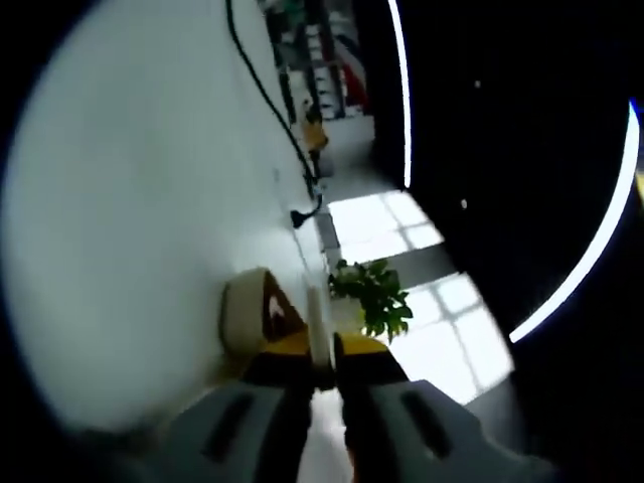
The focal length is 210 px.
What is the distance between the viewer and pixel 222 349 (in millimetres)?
94

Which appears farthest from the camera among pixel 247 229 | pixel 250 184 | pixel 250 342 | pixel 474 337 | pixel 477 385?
pixel 474 337

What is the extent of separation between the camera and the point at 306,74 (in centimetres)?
338.0

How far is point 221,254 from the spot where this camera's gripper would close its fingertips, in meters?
0.079

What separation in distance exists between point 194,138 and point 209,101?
0.177 feet

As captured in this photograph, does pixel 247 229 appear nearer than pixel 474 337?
Yes

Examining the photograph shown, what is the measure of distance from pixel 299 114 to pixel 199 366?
9.684 ft

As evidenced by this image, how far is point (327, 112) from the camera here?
13.402 ft

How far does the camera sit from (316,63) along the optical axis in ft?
10.653

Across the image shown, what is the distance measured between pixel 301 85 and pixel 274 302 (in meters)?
3.015

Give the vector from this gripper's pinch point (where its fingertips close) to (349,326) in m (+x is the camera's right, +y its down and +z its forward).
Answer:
(0.090, 0.302, 0.679)

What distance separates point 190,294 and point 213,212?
0.062 metres

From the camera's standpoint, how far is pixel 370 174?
4.915m

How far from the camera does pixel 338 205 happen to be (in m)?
4.272

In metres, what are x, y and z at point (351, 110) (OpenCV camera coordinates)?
(0.545, -2.989, 4.209)

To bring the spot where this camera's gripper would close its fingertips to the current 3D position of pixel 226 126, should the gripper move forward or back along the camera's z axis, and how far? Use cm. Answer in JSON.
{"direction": "forward", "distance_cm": 4.0}

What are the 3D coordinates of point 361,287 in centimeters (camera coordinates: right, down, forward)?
(15.6, 22.2, 95.5)

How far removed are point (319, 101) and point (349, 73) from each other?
97.6cm

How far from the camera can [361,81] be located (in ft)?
12.330

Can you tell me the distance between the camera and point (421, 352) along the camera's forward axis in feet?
6.801

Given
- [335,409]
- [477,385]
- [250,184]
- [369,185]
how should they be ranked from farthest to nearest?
[369,185] > [477,385] > [335,409] > [250,184]

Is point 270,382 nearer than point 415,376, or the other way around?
point 270,382

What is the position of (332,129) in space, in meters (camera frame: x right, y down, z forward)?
(0.102, -2.517, 4.366)

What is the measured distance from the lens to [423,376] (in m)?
1.854

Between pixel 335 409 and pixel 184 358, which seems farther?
pixel 335 409

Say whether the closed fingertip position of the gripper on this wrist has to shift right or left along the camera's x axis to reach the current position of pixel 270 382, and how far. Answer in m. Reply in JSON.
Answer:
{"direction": "left", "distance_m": 0.020}

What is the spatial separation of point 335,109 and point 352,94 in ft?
1.839
